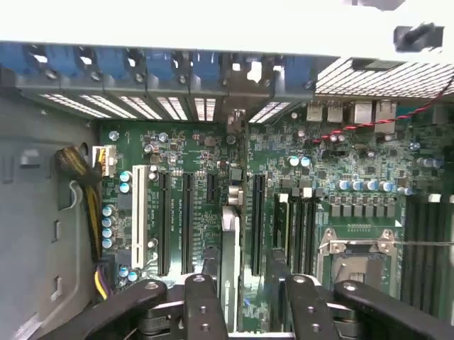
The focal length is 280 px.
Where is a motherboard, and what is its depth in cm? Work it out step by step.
Position in the image: (317, 190)
Edge pixels: (103, 227), (406, 212)
Span in the image = √((406 − 103)² + (227 − 212)²) = 303 px
Physical span ≈ 27.2 cm
Distance from the camera = focal length × physical span / span in the image = 280 × 27.2 / 303 = 25.1 cm
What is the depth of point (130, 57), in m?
0.124
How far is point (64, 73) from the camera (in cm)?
12.4
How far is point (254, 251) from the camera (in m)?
0.247
